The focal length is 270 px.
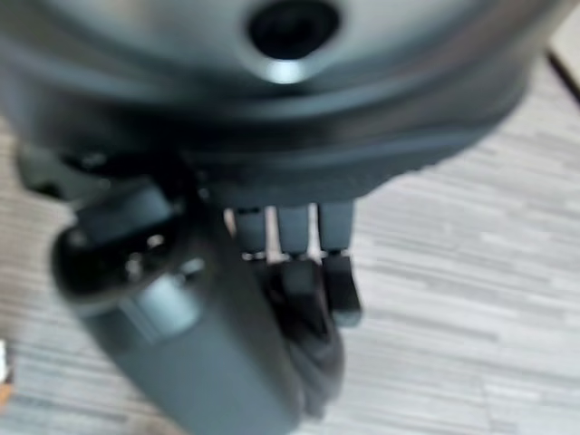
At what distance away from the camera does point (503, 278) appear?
2.310 feet

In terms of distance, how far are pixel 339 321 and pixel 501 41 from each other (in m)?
0.121

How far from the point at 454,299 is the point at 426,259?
0.110m

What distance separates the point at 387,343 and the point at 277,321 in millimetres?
549

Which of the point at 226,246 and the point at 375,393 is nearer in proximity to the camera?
the point at 226,246

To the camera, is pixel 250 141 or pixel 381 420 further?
pixel 381 420

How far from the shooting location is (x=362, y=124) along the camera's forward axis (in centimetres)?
5.1

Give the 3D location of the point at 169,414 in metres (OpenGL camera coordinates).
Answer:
(-0.029, -0.046, -0.067)

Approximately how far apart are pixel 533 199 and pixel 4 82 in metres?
1.116

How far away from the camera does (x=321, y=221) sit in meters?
0.140

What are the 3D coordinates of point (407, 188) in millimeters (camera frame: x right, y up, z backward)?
(326, 104, -758)

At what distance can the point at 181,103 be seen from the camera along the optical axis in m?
0.046

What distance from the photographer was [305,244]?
6.16 inches

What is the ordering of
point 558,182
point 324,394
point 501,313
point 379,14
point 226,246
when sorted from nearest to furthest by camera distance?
1. point 379,14
2. point 226,246
3. point 324,394
4. point 501,313
5. point 558,182

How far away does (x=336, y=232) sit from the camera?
14.4 centimetres

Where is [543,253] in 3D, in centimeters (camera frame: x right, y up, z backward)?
(70.7, -7.5, -75.9)

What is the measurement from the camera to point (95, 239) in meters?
0.056

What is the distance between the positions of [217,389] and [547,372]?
88.8 centimetres

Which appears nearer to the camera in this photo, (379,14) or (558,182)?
(379,14)

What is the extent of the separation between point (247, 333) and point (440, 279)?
723mm

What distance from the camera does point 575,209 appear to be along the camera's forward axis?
2.788ft

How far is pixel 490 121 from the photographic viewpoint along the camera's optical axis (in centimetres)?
5.8

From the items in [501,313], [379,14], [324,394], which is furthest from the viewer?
[501,313]
